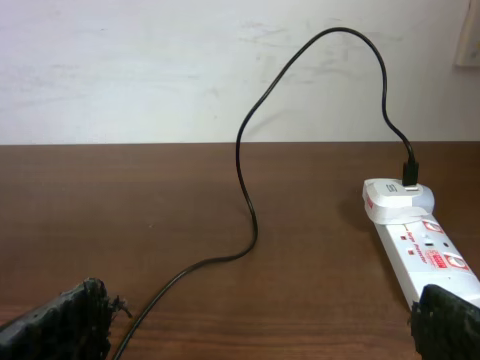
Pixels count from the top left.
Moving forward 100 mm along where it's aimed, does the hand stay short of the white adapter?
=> Yes.
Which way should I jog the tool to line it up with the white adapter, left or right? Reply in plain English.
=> Right for the white adapter.
